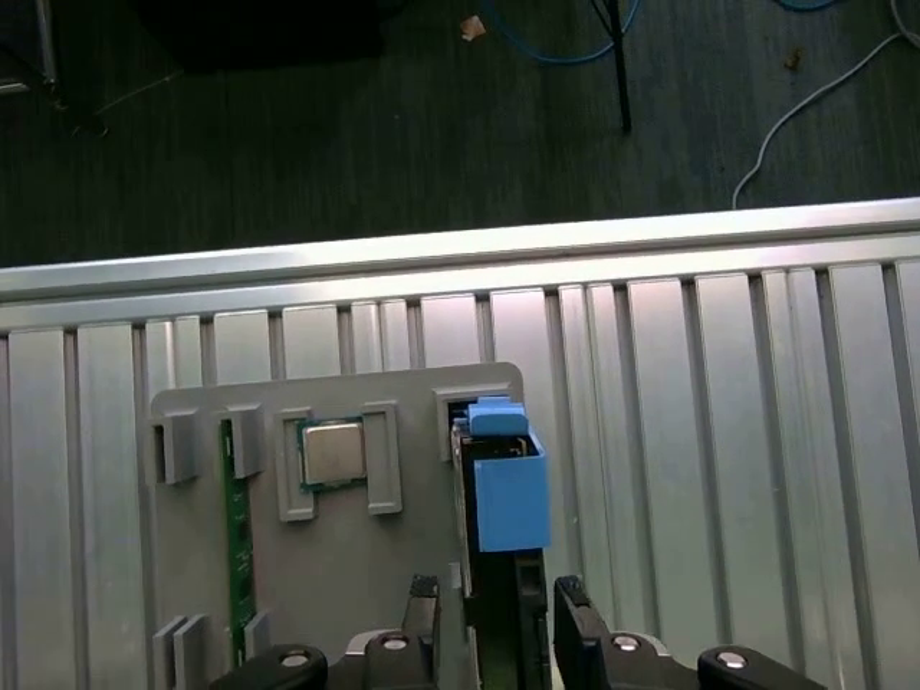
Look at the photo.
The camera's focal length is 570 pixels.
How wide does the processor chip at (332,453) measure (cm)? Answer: approximately 3.2 centimetres
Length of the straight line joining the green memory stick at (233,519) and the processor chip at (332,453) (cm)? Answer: approximately 5.8 centimetres
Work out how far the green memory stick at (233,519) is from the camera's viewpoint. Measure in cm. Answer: approximately 28.4 centimetres
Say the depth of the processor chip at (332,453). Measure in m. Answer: approximately 0.298 metres
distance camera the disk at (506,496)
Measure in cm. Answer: approximately 16.0 centimetres
